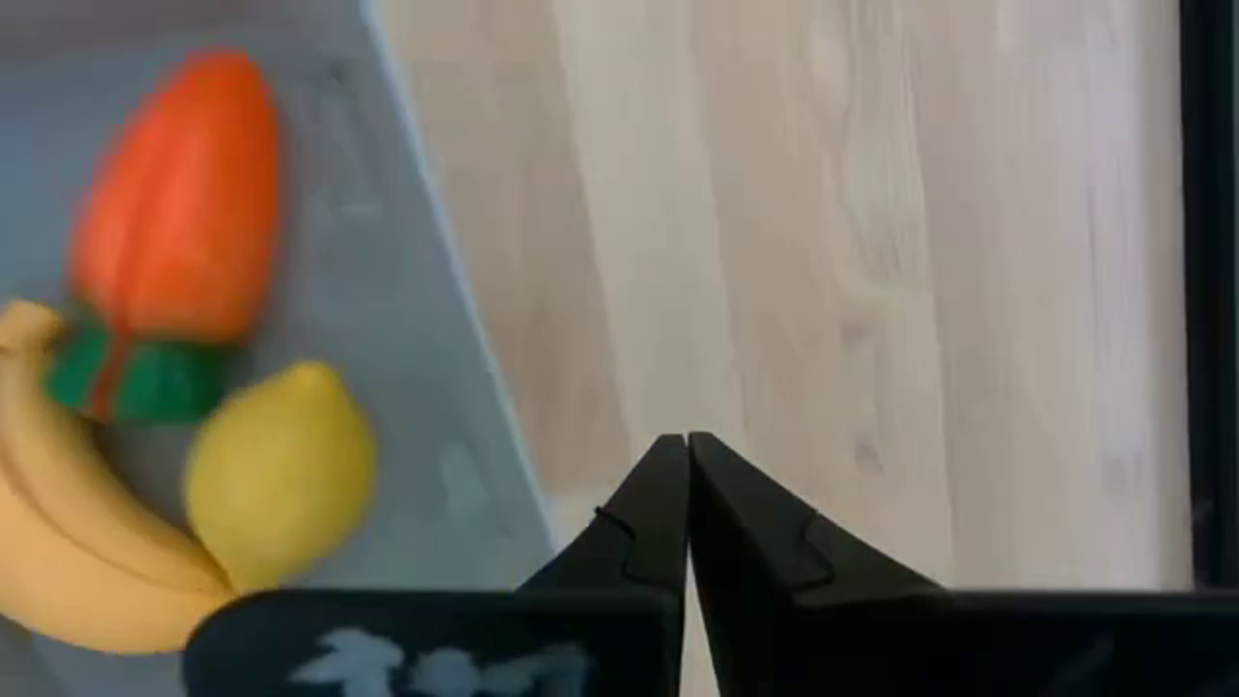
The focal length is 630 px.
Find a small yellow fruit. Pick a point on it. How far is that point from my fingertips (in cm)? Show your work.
Where the fingertips would meet: pixel (683, 457), depth ~ 10.9 cm
Small yellow fruit: pixel (281, 475), depth ~ 13.4 cm
Ahead = object depth - fingertip depth = 13.4 - 10.9 = 2.5 cm
Right of the fingertips ~ -8.4 cm
Down from the fingertips ~ 0.8 cm
Distance = sqrt(ahead**2 + right**2 + down**2) = sqrt(2.5**2 + (-8.4)**2 + 0.8**2) = 8.8 cm
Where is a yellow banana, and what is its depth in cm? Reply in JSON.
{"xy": [68, 552], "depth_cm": 12.4}
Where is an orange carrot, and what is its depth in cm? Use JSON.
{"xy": [184, 184], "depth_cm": 13.3}
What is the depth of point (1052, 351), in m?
0.275
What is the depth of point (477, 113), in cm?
18.5
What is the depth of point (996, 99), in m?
0.252
